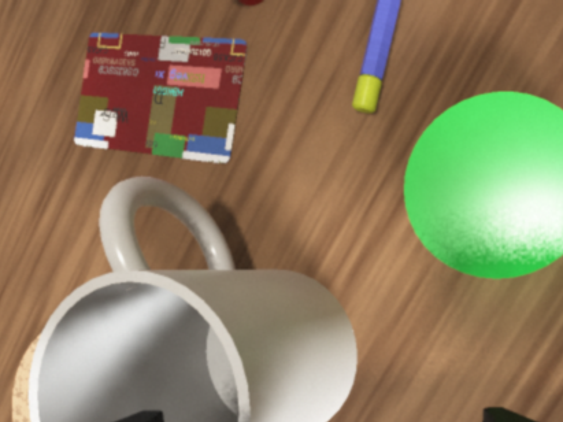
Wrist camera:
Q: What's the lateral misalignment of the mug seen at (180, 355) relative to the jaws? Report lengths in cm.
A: 6.1 centimetres to the left
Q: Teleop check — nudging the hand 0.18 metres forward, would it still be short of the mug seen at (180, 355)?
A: No
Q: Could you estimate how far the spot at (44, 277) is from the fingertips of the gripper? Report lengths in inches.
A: 7.7 inches
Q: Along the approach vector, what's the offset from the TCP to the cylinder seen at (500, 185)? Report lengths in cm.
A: 5.0 centimetres
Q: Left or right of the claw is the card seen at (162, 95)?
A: Left
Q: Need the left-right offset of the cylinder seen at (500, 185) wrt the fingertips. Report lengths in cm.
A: 5.4 centimetres to the right
